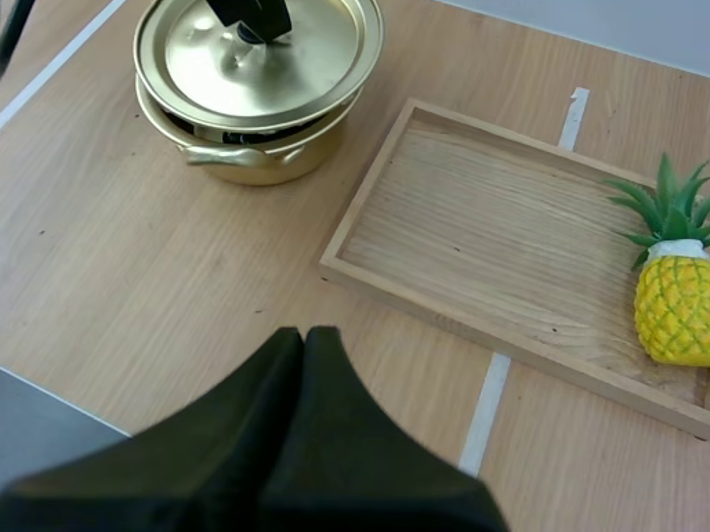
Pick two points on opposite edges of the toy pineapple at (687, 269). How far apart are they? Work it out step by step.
Physical size ~ 12.8 cm
Endpoints: (669, 161), (703, 365)
Apparent size = sqrt((703 - 669)**2 + (365 - 161)**2) = 207 px
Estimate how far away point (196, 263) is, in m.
0.38
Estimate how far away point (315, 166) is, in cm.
41.6
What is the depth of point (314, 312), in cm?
36.3
